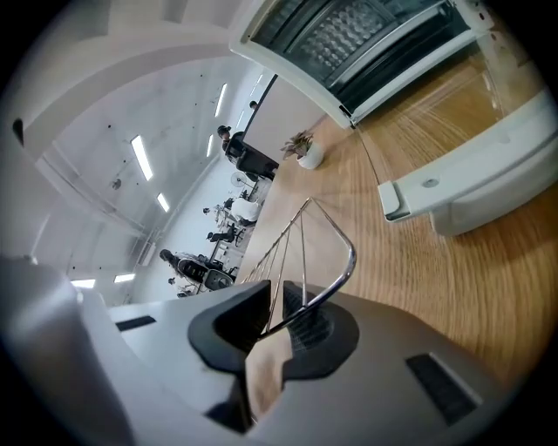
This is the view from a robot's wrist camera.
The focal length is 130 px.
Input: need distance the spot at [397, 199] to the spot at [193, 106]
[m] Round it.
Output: 4.8m
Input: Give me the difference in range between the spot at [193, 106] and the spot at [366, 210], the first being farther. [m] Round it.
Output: 2.5m
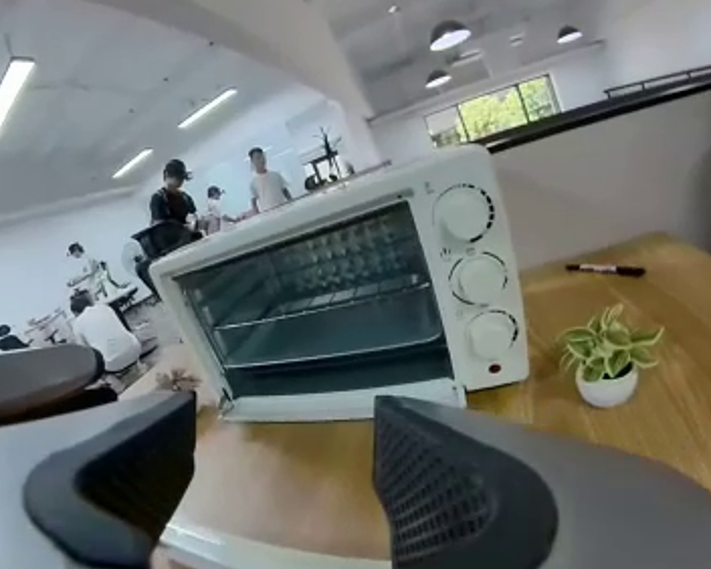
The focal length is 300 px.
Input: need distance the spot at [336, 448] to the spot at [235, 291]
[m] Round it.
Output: 0.3m
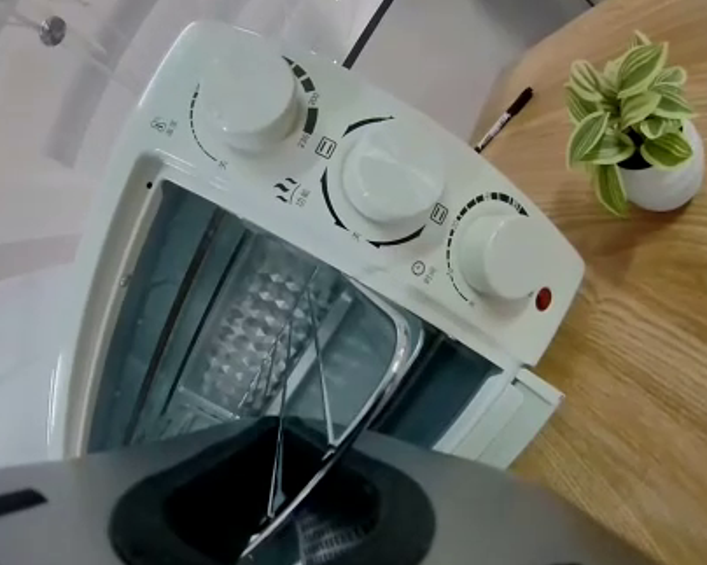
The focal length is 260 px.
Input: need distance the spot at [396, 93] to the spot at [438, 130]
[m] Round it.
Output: 0.4m
